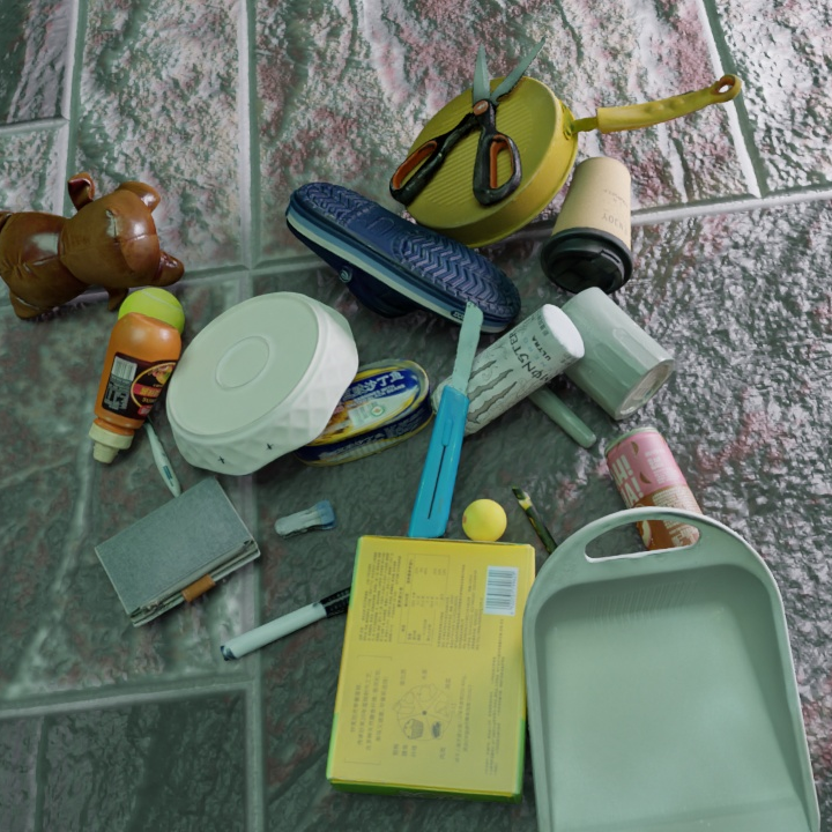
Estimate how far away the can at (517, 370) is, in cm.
98.2
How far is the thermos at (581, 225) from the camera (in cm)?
107.4
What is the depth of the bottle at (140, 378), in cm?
103.0
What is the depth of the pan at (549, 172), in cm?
107.8
